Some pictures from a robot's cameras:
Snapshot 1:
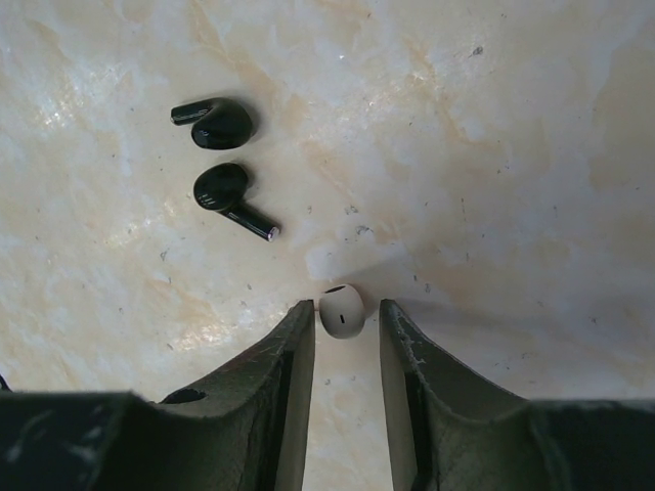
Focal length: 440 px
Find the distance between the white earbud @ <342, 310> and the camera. 150mm.
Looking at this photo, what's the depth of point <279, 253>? 160mm.
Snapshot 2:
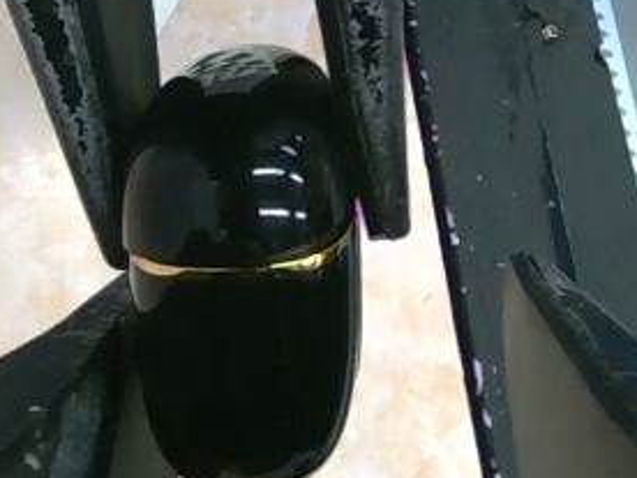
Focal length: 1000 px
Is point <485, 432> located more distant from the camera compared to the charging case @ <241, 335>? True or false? True.
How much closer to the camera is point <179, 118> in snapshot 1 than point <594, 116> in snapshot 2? 336mm.
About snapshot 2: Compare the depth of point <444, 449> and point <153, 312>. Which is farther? Point <444, 449>.
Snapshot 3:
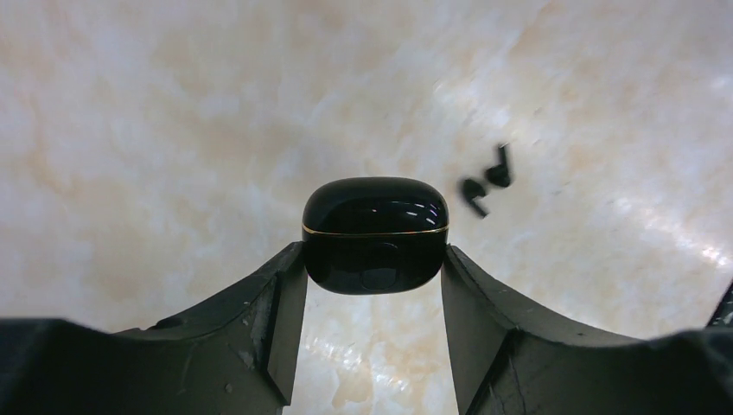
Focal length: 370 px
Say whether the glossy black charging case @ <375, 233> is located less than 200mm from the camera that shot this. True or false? True.
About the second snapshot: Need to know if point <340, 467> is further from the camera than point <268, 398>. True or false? True.
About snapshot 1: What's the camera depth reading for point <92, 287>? 213mm.
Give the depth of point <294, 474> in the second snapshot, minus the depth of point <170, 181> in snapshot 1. -65mm.
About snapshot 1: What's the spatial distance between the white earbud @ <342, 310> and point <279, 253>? 31mm.
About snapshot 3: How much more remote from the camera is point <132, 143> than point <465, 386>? 128mm.
